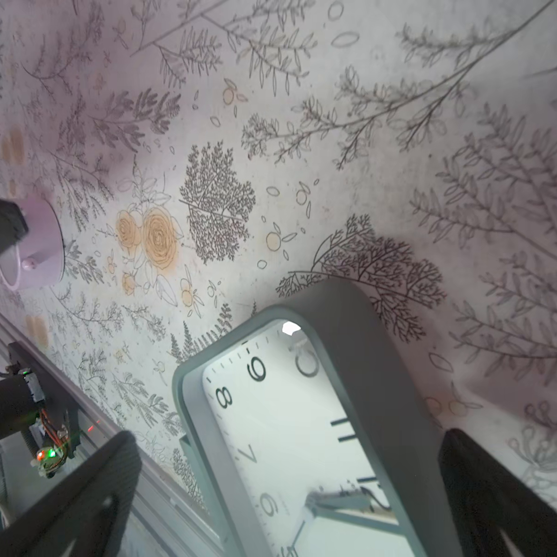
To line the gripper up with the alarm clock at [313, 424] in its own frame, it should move 0.4 inches to the right and 1.4 inches down.
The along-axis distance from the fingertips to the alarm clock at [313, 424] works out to 1.5 inches.
